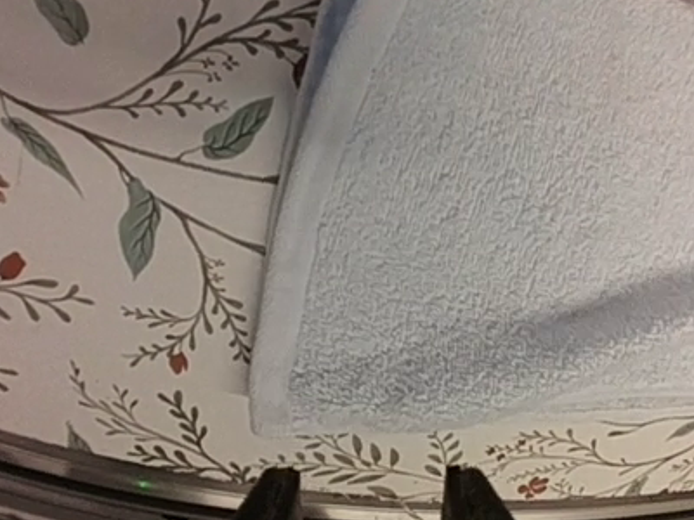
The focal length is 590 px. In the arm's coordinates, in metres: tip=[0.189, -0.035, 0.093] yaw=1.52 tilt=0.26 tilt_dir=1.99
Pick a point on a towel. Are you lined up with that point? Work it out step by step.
Towel: at (569, 198)
Where the gripper would land: (303, 269)
Offset right in the image ~ 0.089 m
Offset up in the image ~ 0.015 m
Image right, in the arm's axes = (cos(yaw), sin(yaw)) = (cos(1.52), sin(1.52)) = (0.051, 0.999)
Image up, in the arm's axes = (-sin(yaw), cos(yaw)) = (-0.999, 0.051)
Move = offset right * image right + offset up * image up = 0.089 * (0.051, 0.999) + 0.015 * (-0.999, 0.051) = (-0.010, 0.090) m
Target = tip + move = (0.189, -0.035) + (-0.010, 0.090) = (0.179, 0.055) m
Distance to move = sqrt((-0.010)**2 + 0.090**2) = 0.091 m
Lined up (within 0.02 m)? 0.091 >= 0.02, so no
